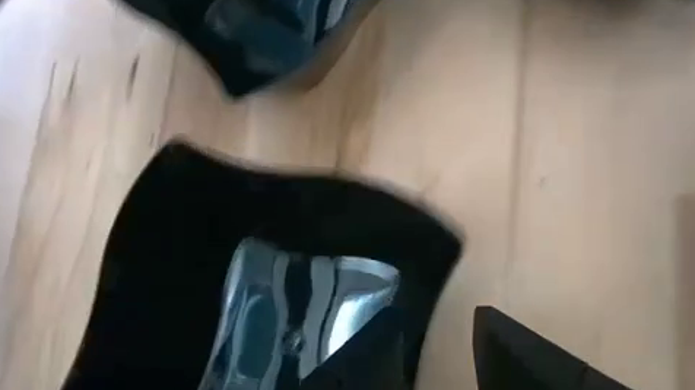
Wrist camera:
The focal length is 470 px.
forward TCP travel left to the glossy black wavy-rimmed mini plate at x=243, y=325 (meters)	0.028
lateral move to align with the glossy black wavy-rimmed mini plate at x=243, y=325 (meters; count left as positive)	+0.056
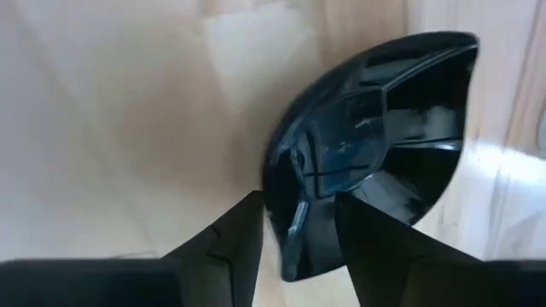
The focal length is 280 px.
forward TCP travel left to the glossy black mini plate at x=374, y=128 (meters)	0.007
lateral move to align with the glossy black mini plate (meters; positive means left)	-0.028
